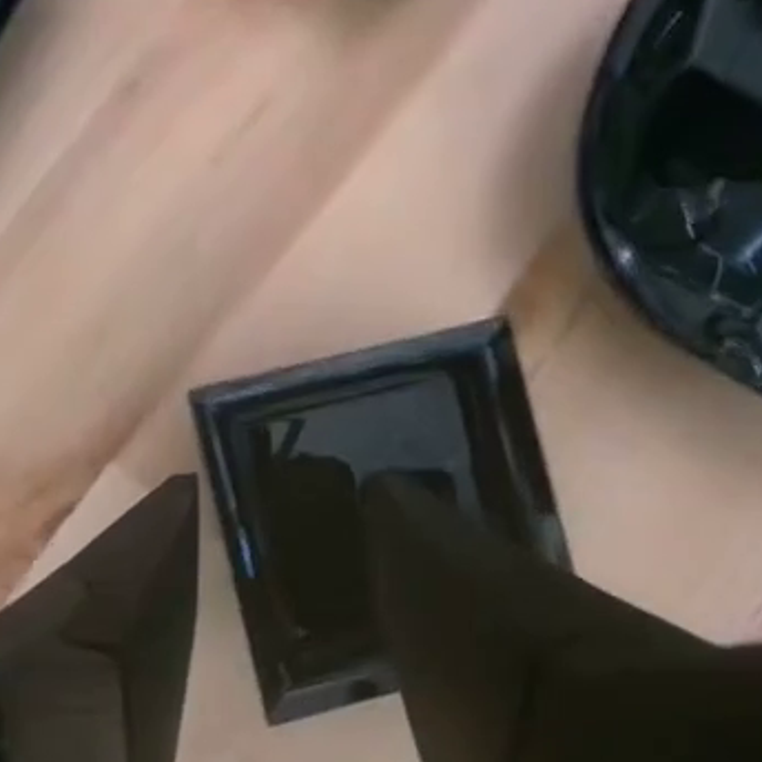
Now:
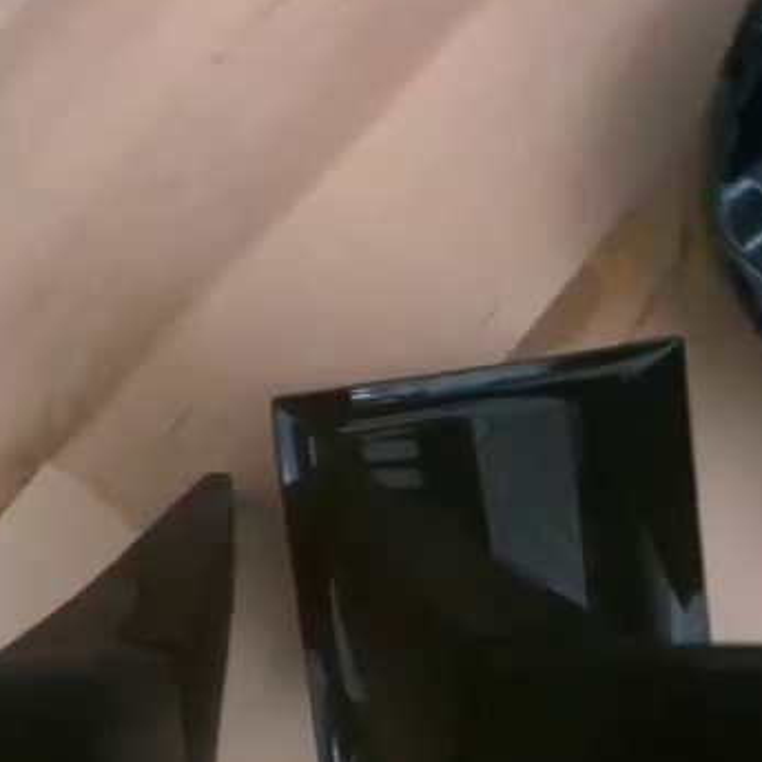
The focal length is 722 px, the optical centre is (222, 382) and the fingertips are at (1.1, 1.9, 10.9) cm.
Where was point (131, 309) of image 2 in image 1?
[166, 338]
